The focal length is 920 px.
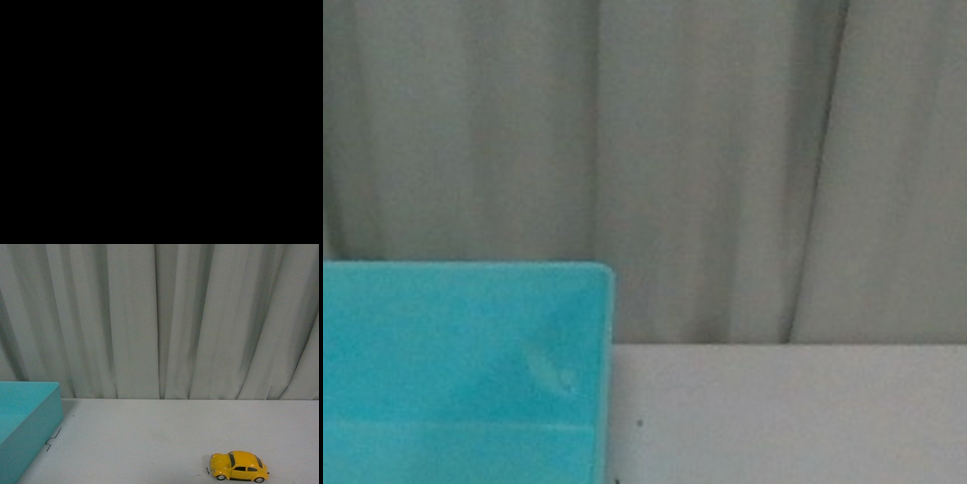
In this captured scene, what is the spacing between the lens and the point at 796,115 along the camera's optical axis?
1.702ft

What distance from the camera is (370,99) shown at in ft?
1.631

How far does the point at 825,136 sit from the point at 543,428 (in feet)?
0.741

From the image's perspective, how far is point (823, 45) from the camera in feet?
1.646

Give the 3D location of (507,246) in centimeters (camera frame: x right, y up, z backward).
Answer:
(-8.3, -0.3, -55.4)

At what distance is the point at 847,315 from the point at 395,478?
297 mm

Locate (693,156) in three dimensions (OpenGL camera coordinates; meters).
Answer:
(0.027, 0.047, -0.527)

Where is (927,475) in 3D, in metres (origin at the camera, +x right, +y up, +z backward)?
(0.152, -0.127, -0.488)

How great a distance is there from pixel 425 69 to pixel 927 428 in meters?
0.345

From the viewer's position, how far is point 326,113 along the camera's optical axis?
0.511 meters

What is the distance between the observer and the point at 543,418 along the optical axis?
0.509 metres

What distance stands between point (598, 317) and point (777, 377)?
0.151 metres

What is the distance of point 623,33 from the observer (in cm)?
48.3

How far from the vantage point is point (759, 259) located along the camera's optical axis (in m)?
0.566

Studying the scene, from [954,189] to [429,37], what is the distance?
0.303 meters

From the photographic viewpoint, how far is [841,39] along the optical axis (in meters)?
0.486

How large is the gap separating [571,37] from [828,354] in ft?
0.851

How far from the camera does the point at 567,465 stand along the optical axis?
48.2 cm
